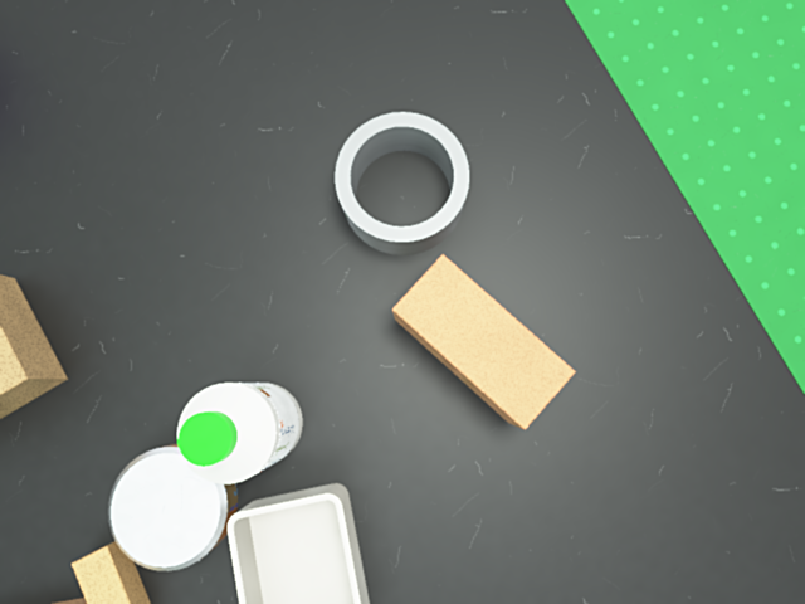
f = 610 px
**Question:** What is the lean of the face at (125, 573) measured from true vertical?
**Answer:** 1 degree

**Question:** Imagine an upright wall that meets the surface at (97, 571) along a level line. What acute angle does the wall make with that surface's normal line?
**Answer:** 0 degrees

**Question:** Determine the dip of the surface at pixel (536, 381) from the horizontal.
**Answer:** 0 degrees

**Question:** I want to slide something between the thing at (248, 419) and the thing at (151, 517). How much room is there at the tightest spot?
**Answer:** 0.008 metres

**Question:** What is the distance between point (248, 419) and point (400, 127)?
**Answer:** 0.235 metres

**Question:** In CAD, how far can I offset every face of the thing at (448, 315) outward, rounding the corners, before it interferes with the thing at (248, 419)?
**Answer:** 0.099 metres

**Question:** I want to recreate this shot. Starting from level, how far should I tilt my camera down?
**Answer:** 82 degrees

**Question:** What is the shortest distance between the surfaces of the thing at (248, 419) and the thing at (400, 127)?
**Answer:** 0.130 metres

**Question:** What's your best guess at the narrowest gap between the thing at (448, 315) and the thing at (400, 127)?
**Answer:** 0.020 metres

